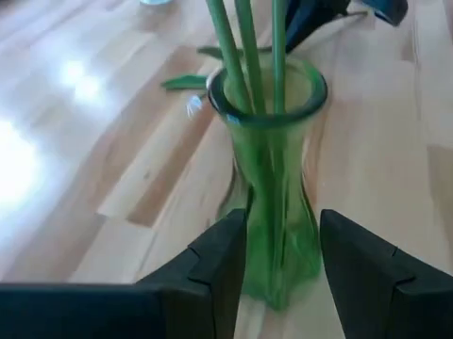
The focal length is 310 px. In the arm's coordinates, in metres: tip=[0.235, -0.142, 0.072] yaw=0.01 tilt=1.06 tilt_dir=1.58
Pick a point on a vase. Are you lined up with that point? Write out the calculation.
Vase: at (272, 277)
Spot straight below the gripper: (276, 300)
Error right in the picture ≈ -0.002 m
Error up in the picture ≈ 0.009 m
Picture right, in the arm's axes = (cos(yaw), sin(yaw)) = (cos(0.01), sin(0.01)) = (1.000, 0.010)
Picture up, in the arm's axes = (-sin(yaw), cos(yaw)) = (-0.010, 1.000)
Move = error right × picture right + error up × picture up = -0.002 × (1.000, 0.010) + 0.009 × (-0.010, 1.000) = (-0.002, 0.009) m
Goal = tip + move = (0.235, -0.142) + (-0.002, 0.009) = (0.233, -0.133) m
Length of the move = √((-0.002)² + 0.009²) = 0.009 m
Lined up (within 0.02 m)? 0.009 < 0.02, so yes
